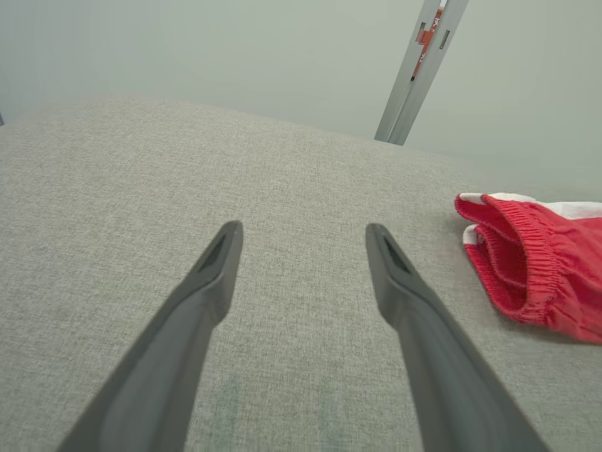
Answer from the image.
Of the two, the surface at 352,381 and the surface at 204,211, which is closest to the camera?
The closer one is the surface at 352,381.

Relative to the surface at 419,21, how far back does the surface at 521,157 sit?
I'd say 0.166 metres.

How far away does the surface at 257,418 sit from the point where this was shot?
About 0.149 metres.

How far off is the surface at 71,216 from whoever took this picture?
Roughly 0.211 metres.

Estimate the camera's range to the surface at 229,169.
It's 0.287 metres away.

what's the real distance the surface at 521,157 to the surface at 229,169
~0.770 metres

